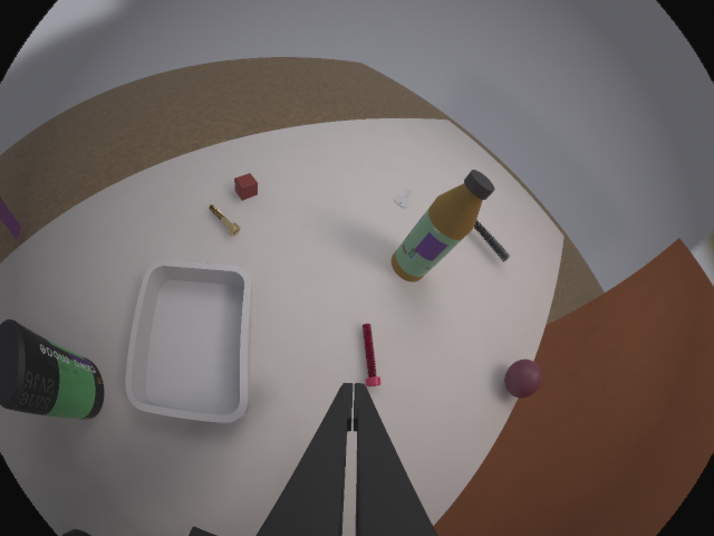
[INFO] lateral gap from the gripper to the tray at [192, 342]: 6 in left
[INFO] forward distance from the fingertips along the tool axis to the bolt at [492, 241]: 11 in
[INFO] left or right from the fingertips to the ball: right
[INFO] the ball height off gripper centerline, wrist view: 3 in down
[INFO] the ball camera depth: 10 in
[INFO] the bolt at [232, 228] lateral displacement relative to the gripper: 6 in left
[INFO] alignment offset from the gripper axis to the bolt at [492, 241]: 10 in right; 3 in up
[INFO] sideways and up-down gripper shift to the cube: 6 in left; 6 in up
